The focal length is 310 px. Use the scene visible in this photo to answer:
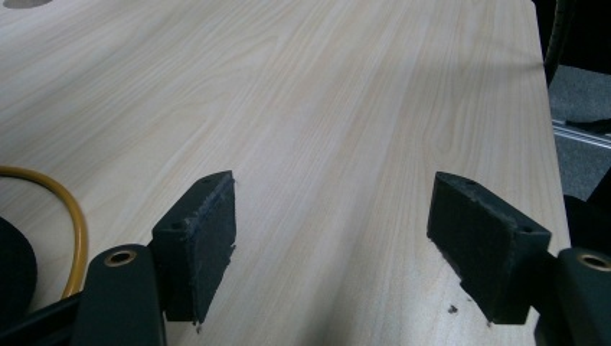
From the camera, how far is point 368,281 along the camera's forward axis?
0.496ft

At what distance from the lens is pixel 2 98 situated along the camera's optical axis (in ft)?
0.747

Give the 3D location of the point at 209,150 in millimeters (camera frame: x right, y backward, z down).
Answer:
(-62, -202, -15)

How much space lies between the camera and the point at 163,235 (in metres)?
0.068

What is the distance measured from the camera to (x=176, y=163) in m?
0.194

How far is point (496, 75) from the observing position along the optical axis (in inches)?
10.46

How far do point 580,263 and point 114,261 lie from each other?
9.7cm

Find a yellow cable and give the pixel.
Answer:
(79, 235)

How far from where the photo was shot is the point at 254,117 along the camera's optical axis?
0.732ft

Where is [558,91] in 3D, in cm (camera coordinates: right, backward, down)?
(109.5, -134.3, -35.4)

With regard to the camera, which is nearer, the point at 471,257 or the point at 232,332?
the point at 471,257

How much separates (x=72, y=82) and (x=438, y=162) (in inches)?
10.96

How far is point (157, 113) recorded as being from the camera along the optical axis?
8.80 inches

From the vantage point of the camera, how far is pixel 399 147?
0.685 ft

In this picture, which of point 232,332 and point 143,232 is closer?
point 232,332

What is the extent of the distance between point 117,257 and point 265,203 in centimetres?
11.2

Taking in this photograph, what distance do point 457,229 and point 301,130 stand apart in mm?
143

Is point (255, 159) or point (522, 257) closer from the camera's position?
point (522, 257)
